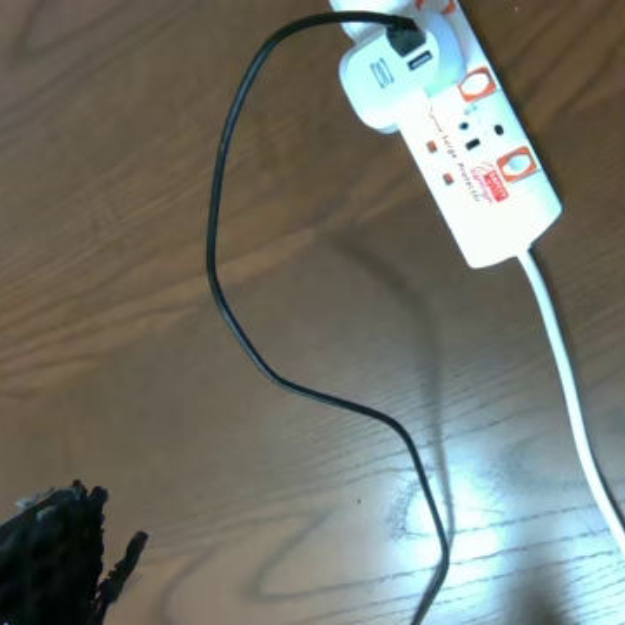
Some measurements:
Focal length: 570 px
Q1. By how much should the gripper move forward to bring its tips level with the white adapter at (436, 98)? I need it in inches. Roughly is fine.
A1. about 12 inches

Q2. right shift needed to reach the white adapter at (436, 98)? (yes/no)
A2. yes

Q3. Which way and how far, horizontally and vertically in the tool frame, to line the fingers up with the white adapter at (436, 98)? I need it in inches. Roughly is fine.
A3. right: 2 inches; up: 2 inches

